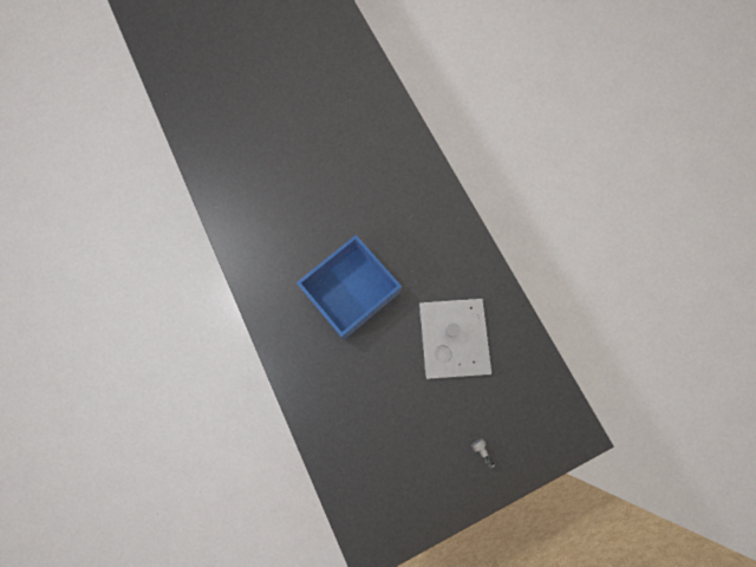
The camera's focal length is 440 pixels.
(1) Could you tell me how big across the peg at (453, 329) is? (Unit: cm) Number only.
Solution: 3
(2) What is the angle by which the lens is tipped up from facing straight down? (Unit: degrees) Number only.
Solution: 13
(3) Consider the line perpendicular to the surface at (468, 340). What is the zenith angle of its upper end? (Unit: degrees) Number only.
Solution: 0
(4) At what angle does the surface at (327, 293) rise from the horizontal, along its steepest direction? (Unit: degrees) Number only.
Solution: 0
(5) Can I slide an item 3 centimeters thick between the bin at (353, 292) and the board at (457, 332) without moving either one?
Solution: Yes
